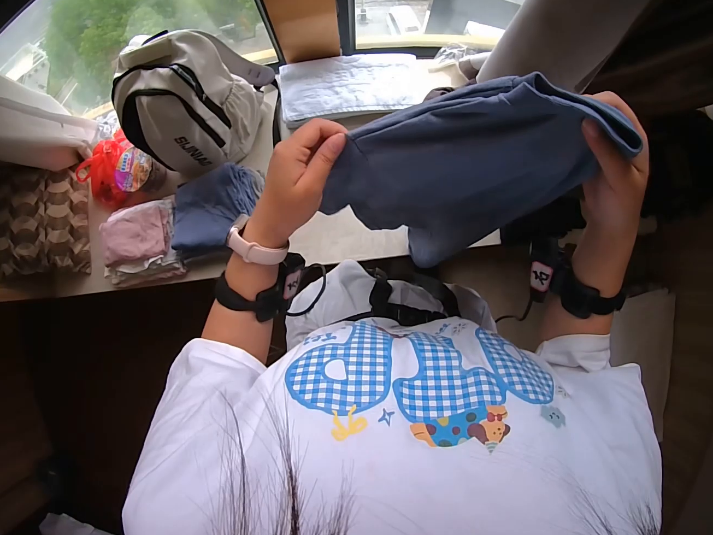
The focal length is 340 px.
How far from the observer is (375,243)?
874 mm

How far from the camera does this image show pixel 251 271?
0.299 meters

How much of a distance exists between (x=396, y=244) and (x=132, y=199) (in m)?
0.790

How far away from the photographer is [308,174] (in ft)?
0.867

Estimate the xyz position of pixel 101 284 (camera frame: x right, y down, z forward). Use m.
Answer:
(-0.831, 0.054, 0.858)

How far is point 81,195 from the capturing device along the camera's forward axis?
83.6cm

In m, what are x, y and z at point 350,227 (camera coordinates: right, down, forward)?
(-0.016, -0.103, 0.852)

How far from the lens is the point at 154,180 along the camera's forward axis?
0.816 meters

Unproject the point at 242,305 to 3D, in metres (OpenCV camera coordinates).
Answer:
(-0.111, 0.037, 0.313)

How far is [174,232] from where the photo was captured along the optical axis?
802 millimetres

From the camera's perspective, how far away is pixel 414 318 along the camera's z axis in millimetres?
396

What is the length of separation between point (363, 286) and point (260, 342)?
18.7 centimetres

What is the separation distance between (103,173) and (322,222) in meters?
0.727

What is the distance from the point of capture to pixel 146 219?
781mm

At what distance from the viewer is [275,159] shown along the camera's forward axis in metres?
0.262

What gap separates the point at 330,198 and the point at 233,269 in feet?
0.581

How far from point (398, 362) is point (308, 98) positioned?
0.774 meters

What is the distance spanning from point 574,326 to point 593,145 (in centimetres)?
19.3
